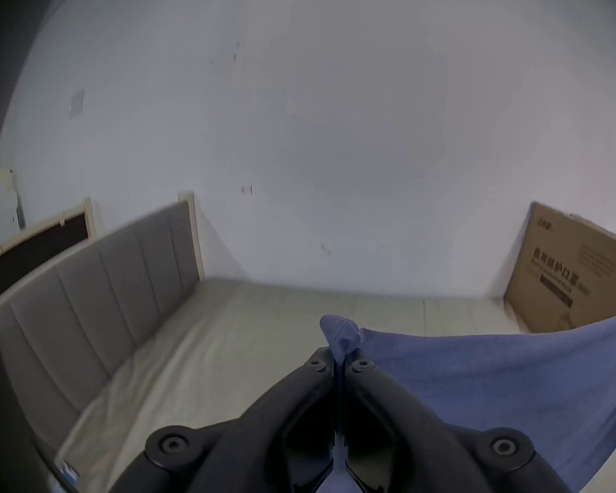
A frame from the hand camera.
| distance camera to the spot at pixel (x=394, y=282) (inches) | 37.9 |
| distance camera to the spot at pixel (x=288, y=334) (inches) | 29.2 |
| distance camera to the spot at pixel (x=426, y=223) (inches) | 33.5 |
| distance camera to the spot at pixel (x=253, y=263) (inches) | 41.2 |
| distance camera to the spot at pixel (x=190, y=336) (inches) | 27.8 |
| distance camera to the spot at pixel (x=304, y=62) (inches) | 27.9 |
